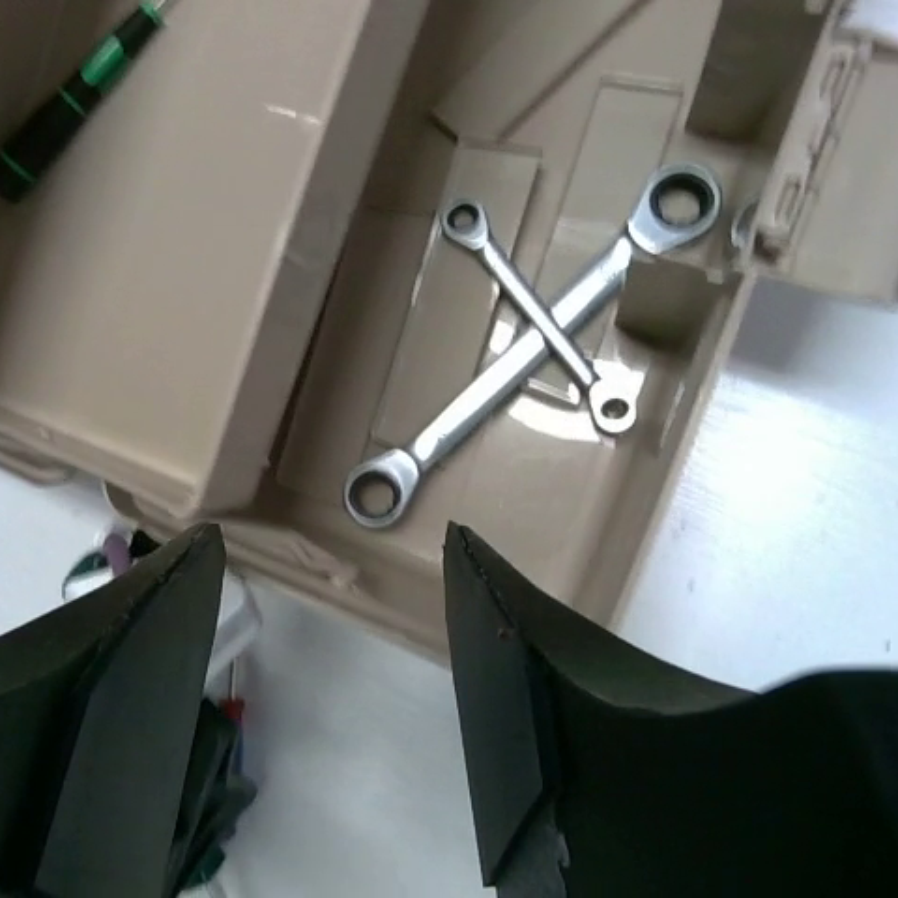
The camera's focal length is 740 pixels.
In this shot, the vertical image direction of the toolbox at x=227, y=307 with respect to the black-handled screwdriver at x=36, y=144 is down.
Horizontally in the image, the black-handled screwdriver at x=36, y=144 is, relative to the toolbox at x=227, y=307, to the left.
